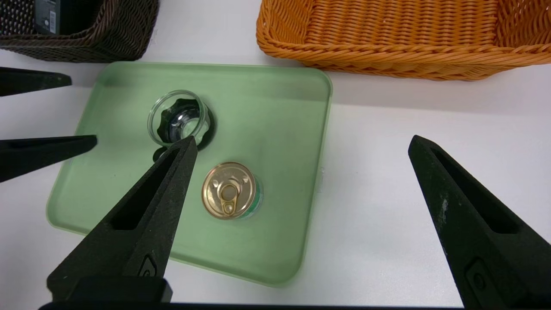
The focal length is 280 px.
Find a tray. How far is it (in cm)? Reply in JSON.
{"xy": [268, 101], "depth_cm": 37.7}
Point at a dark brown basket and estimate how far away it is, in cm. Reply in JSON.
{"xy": [113, 41], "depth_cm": 39.1}
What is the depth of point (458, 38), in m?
0.333
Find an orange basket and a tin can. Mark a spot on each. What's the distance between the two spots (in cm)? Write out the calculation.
Orange basket: pixel (416, 26), depth ≈ 35.3 cm
Tin can: pixel (232, 190), depth ≈ 31.6 cm
Offset in the image plane ≈ 30.5 cm
Depth offset = 35.3 − 31.6 = 3.7 cm
Straight-line distance = √(offset in the image plane² + depth offset²) = √(30.5² + 3.7²) = 30.7 cm
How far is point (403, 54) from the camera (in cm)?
26.1
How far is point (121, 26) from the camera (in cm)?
38.8
